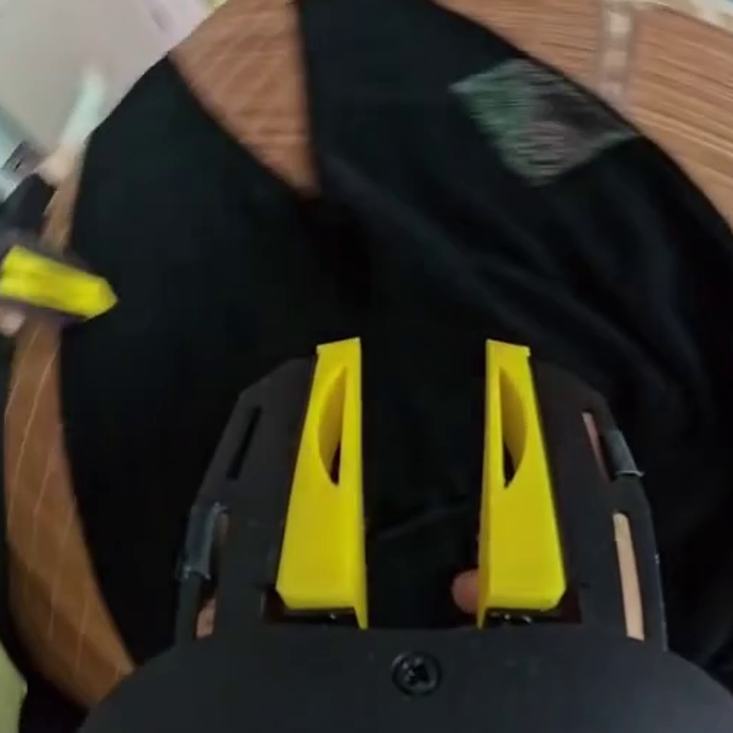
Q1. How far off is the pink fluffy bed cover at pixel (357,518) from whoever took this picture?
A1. I can't see the pink fluffy bed cover here.

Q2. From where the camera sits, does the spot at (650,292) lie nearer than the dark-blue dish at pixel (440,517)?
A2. I can't tell, because I don't see any dark-blue dish.

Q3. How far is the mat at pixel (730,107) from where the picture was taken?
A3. ~0.300 m

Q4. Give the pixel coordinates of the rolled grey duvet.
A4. I can't tell, because I don't see any rolled grey duvet.

